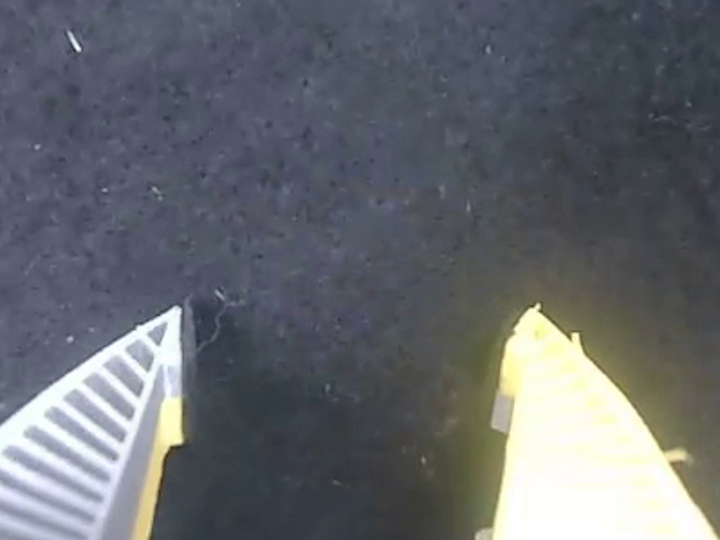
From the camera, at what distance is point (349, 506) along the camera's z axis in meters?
0.135

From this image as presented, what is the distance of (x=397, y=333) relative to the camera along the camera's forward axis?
132 mm

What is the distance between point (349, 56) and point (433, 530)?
78mm

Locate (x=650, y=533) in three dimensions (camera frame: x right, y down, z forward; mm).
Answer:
(29, 26, 85)

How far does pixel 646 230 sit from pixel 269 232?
0.200 feet

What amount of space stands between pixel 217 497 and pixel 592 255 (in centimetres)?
7.2

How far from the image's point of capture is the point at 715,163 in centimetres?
13.6

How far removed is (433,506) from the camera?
13.8cm

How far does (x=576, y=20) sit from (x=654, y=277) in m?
0.043

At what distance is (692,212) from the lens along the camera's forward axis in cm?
13.7

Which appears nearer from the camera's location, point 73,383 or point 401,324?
point 73,383

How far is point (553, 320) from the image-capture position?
13.6cm

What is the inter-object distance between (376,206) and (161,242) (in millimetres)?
34

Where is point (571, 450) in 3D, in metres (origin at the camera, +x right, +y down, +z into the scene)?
(0.024, 0.021, 0.097)

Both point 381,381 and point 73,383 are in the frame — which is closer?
point 73,383

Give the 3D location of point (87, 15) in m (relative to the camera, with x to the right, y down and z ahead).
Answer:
(-0.040, -0.037, 0.114)

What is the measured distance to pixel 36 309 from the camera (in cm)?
12.1

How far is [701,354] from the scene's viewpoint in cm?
14.1

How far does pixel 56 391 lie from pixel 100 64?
48 millimetres

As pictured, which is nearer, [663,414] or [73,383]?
[73,383]

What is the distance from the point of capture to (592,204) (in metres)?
0.133
